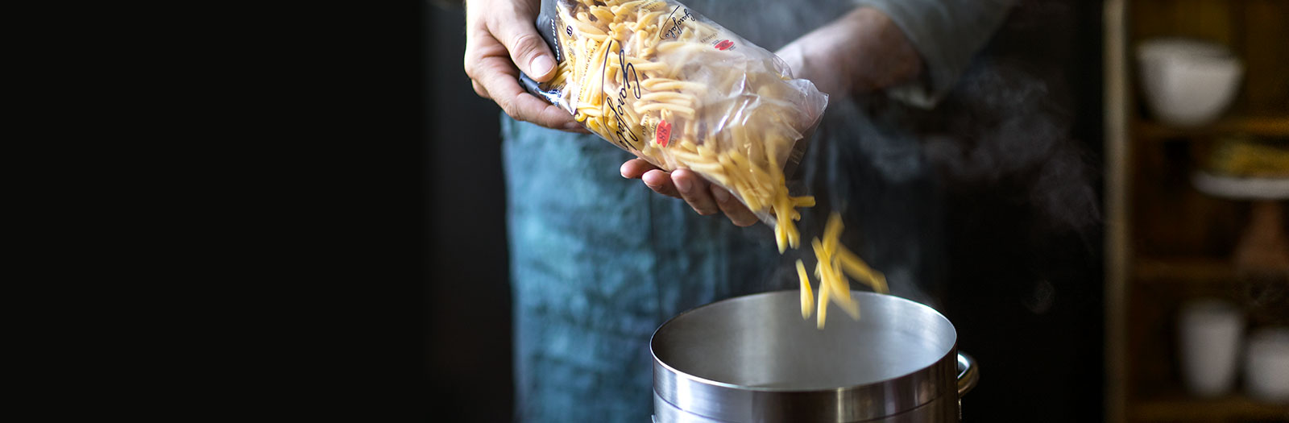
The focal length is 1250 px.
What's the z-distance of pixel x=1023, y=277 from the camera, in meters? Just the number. 1.780
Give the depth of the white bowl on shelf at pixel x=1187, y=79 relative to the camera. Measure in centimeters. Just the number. 164.6
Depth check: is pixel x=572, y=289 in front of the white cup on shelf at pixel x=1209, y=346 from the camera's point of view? Yes
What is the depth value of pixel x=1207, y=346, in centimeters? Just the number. 176.6
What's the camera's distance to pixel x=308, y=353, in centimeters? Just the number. 174.9
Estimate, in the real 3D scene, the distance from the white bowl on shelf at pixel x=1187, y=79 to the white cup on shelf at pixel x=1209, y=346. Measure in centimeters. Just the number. 39.3
